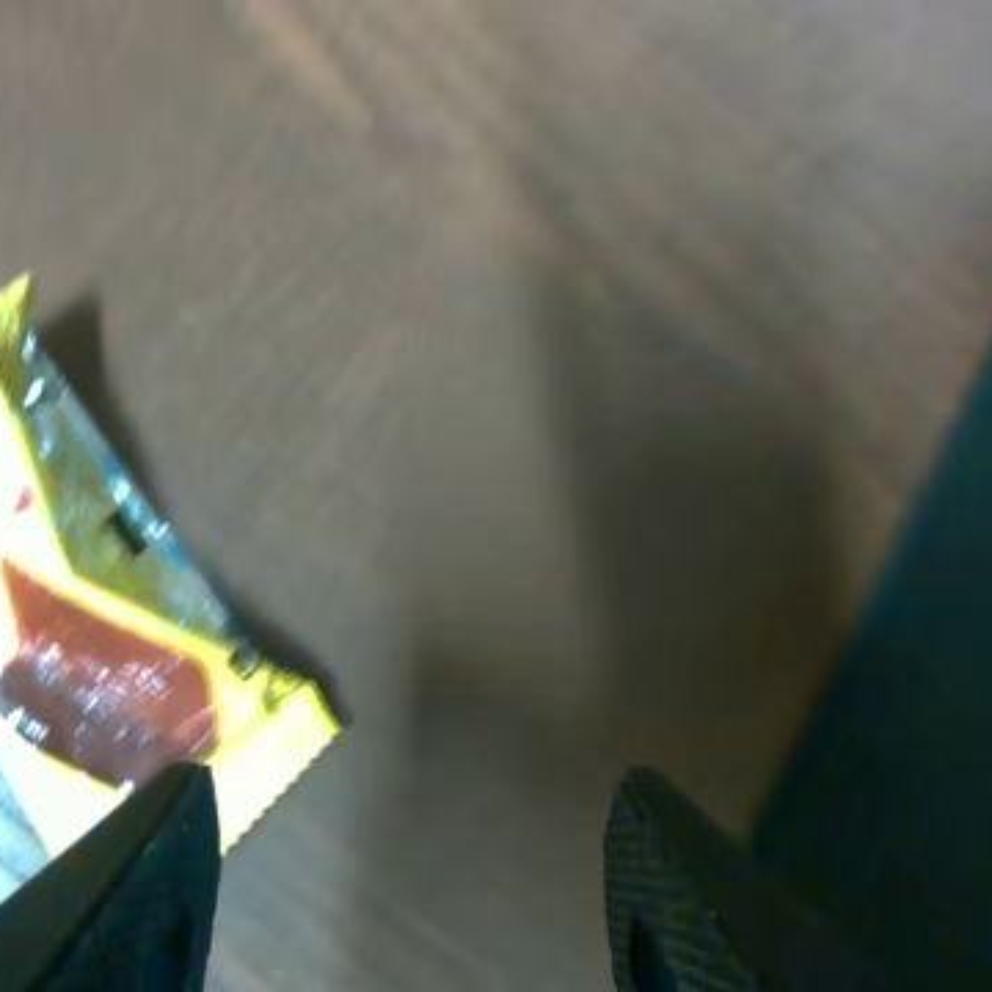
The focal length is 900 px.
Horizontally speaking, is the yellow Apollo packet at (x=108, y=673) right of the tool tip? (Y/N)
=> N.
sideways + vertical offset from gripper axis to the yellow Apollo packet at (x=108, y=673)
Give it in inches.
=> 1.9 in to the left; 0.8 in down.
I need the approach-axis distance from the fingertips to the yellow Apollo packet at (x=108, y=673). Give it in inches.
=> 2.0 in.
